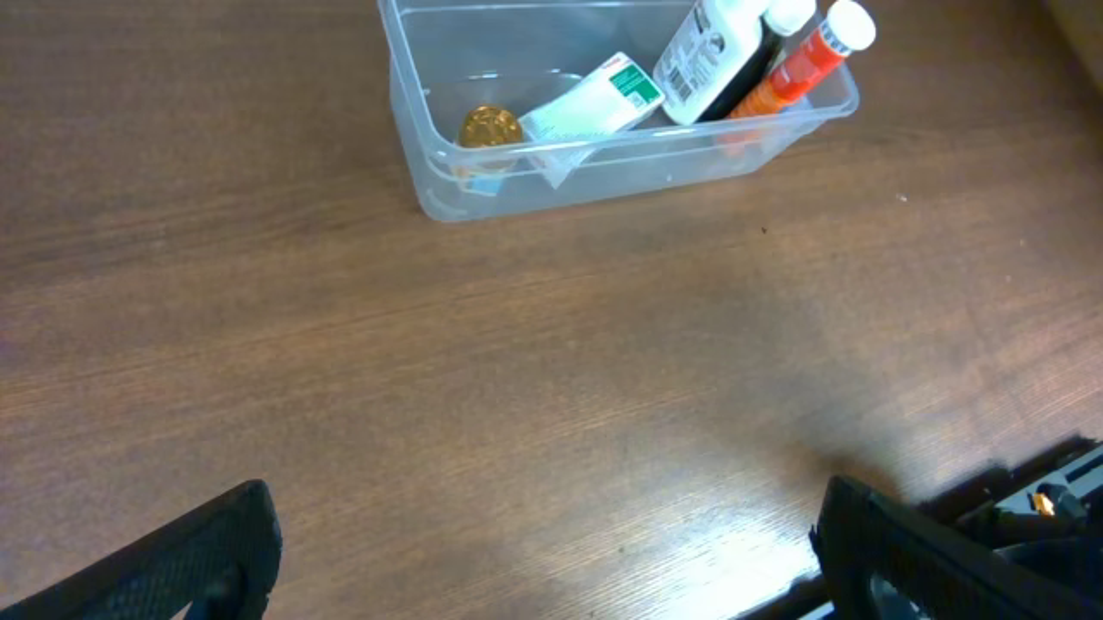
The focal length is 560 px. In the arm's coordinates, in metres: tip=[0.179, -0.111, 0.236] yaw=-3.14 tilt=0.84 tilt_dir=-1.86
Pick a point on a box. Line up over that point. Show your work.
Box: pixel (500, 54)
Where the gripper would land: (418, 505)
Gap right in the picture ≈ 0.029 m
Gap up in the picture ≈ 0.311 m
Picture right, in the arm's axes = (cos(yaw), sin(yaw)) = (cos(-3.14), sin(-3.14)) = (-1.000, -0.002)
Picture up, in the arm's axes = (-sin(yaw), cos(yaw)) = (0.002, -1.000)
Move = gap right × picture right + gap up × picture up = 0.029 × (-1.000, -0.002) + 0.311 × (0.002, -1.000) = (-0.028, -0.311) m
Target = tip + move = (0.179, -0.111) + (-0.028, -0.311) = (0.151, -0.422) m
Distance to move = √((-0.028)² + (-0.311)²) = 0.312 m
Lined up to begin with (within 0.02 m)? 0.312 ≥ 0.02, so no
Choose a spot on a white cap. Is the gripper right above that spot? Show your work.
White cap: pixel (852, 26)
Where the gripper would land: (418, 505)
Gap right in the picture ≈ 0.232 m
Gap up in the picture ≈ 0.289 m
Picture right, in the arm's axes = (cos(yaw), sin(yaw)) = (cos(-3.14), sin(-3.14)) = (-1.000, -0.002)
Picture up, in the arm's axes = (-sin(yaw), cos(yaw)) = (0.002, -1.000)
Move = gap right × picture right + gap up × picture up = 0.232 × (-1.000, -0.002) + 0.289 × (0.002, -1.000) = (-0.231, -0.289) m
Target = tip + move = (0.179, -0.111) + (-0.231, -0.289) = (-0.052, -0.400) m
Distance to move = √((-0.231)² + (-0.289)²) = 0.370 m
Lined up (within 0.02 m)? 0.370 ≥ 0.02, so no
